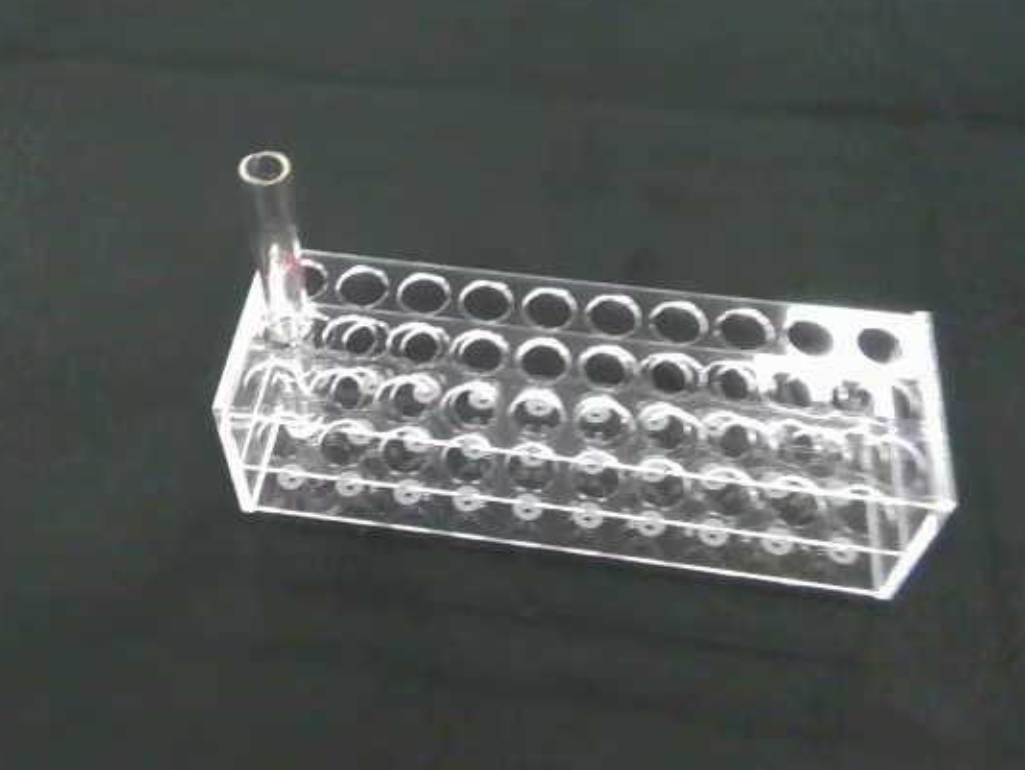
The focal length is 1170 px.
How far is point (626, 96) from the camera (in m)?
0.615
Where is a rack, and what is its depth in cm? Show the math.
Position in the image: (574, 425)
Edge pixels: (235, 328), (946, 427)
Size in pixels = √((946 − 235)² + (427 − 328)²) = 718 px
Actual size ≈ 25.1 cm
Distance = focal length × actual size / size in pixels = 1170 × 25.1 / 718 = 40.9 cm
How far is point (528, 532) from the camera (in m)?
0.455
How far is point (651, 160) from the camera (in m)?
0.585
